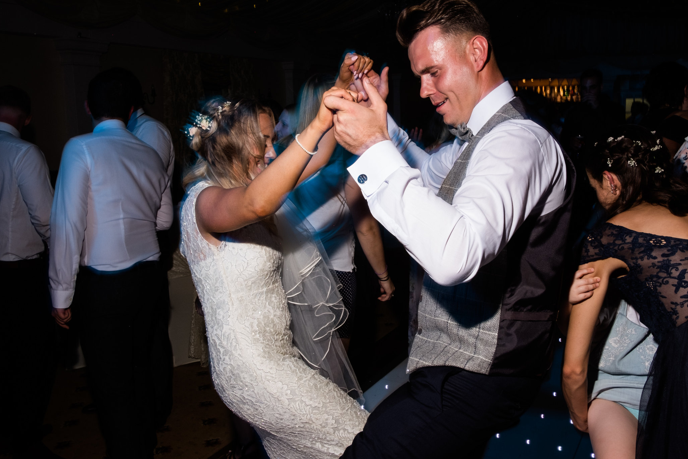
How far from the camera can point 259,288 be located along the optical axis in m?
1.69

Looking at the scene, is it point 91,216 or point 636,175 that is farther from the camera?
point 91,216

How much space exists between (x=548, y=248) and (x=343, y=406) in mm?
728

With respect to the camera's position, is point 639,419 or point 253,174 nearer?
point 639,419

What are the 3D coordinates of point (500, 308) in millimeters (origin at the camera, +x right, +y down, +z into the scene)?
(355, 178, 1273)

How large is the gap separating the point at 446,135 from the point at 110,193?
217cm

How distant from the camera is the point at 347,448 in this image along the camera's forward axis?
1360mm

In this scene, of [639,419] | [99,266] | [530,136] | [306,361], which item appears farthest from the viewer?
[99,266]

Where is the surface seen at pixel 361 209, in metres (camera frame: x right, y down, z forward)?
(0.08, -0.09, 2.60)

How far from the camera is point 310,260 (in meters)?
1.91

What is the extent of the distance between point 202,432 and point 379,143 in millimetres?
2323

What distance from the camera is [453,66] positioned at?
1.36 metres

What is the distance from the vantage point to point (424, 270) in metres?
1.33

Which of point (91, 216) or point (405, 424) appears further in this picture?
point (91, 216)

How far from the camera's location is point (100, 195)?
7.76 ft

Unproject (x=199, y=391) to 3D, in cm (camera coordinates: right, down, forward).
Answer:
(-84, 94, 339)

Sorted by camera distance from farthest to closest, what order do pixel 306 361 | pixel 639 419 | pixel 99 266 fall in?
pixel 99 266, pixel 306 361, pixel 639 419

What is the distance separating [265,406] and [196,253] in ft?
1.61

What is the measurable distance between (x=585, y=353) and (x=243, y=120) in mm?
1219

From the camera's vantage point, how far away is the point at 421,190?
1037mm

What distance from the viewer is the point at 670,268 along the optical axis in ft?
4.84

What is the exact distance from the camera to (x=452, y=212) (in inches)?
39.3

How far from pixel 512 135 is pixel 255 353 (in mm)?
922
